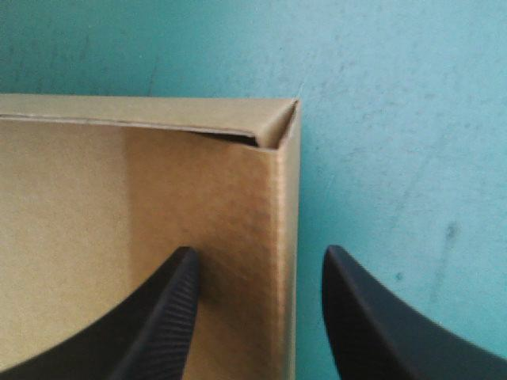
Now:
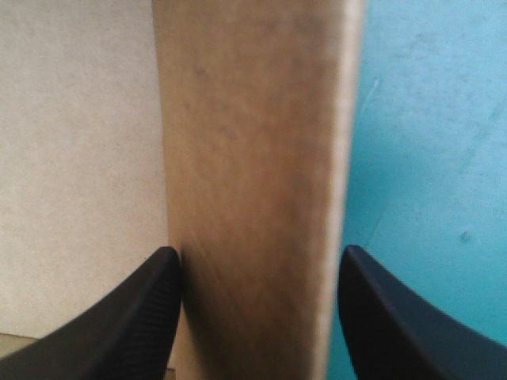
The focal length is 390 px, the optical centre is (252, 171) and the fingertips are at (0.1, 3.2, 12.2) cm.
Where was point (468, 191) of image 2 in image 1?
[396, 244]
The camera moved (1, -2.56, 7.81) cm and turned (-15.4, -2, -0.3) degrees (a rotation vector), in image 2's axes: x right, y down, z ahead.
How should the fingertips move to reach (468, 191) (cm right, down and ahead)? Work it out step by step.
Same point in image 1: (396, 244)
Lens distortion: small
With the camera's turn undone = (396, 244) rotated by (15.4, 2, 0.3) degrees = (409, 139)
Parallax in x = 409 − 468 = -59 px
Pixels from centre = 409 − 252 = 157 px
Depth = (focal length × move right − pixels from centre × move ahead) ÷ parallax = (390 × 1 − 157 × 7.81) ÷ (-59) = (390 − 1226.17) ÷ (-59) = -836.17 ÷ (-59) = 14.2 cm
Right of the camera = (x − centre x) × depth ÷ focal length = (468 − 252) × 14.2 ÷ 390 = 7.9 cm
Down from the camera = (y − centre y) × depth ÷ focal length = (191 − 171) × 14.2 ÷ 390 = 0.7 cm
Offset = (right, down, depth) − fingertips = (7.9, 0.7, 14.2) − (0.1, 3.2, 12.2) = (7.8, -2.5, 2.0) cm
Is that point where the fingertips would close? no
